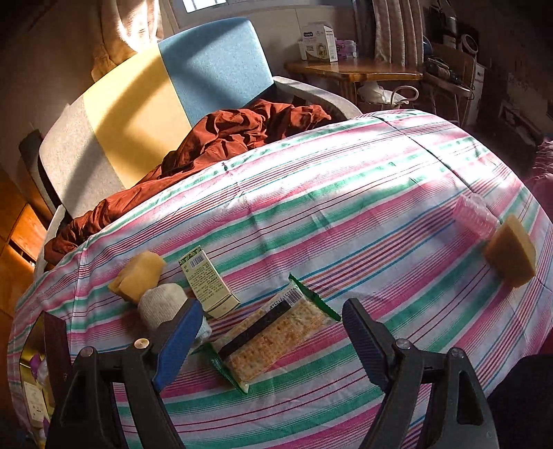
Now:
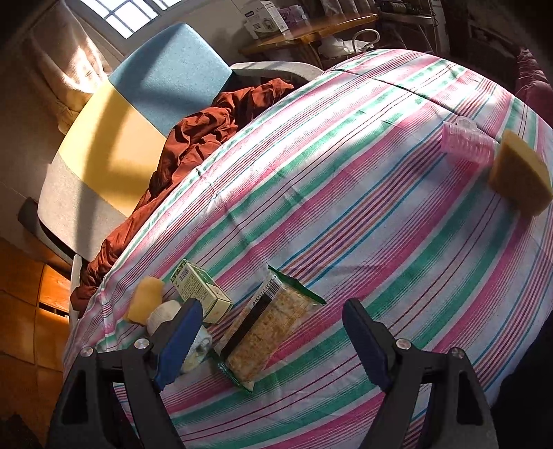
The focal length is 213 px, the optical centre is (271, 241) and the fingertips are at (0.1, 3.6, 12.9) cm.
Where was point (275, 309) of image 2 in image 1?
[292, 316]
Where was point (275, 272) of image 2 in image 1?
[297, 283]
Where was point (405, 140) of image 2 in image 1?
[425, 200]
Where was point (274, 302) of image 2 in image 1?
[292, 310]
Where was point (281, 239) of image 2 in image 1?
[302, 255]
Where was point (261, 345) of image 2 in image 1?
[271, 349]
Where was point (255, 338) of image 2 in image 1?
[265, 340]
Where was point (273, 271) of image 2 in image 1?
[295, 282]
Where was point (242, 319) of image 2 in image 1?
[254, 320]
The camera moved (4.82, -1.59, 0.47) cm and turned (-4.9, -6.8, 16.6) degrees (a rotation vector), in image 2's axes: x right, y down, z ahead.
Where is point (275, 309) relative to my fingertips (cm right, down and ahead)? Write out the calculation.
Same point in image 1: (292, 316)
Lens distortion: small
With the camera's turn undone = (292, 316) rotated by (4.9, 6.8, -16.6) degrees = (335, 285)
Parallax in x = 335 - 275 = 60 px
Pixels from centre = 335 - 271 = 64 px
Depth = (focal length * move right - pixels from centre * move ahead) / parallax = (213 * 4.82 - 64 * 0.47) / 60 = (1026.66 - 30.08) / 60 = 996.58 / 60 = 16.6 cm
Right of the camera ≈ 0.3 cm
Down from the camera ≈ 5.5 cm
From the fingertips = (right, down, depth) - fingertips = (0.3, 5.5, 16.6) - (0.1, 3.6, 12.9) = (0.2, 1.9, 3.7) cm
Between the fingers? no
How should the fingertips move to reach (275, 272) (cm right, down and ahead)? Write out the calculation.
Same point in image 1: (297, 283)
Lens distortion: small
With the camera's turn undone = (297, 283) rotated by (4.9, 6.8, -16.6) degrees = (331, 252)
Parallax in x = 331 - 275 = 56 px
Pixels from centre = 331 - 271 = 60 px
Depth = (focal length * move right - pixels from centre * move ahead) / parallax = (213 * 4.82 - 60 * 0.47) / 56 = (1026.66 - 28.2) / 56 = 998.46 / 56 = 17.8 cm
Right of the camera = (x - centre x) * depth / focal length = (275 - 271) * 17.8 / 213 = 0.3 cm
Down from the camera = (y - centre y) * depth / focal length = (272 - 241) * 17.8 / 213 = 2.6 cm
From the fingertips = (right, down, depth) - fingertips = (0.3, 2.6, 17.8) - (0.1, 3.6, 12.9) = (0.2, -1.0, 4.9) cm
Between the fingers? no
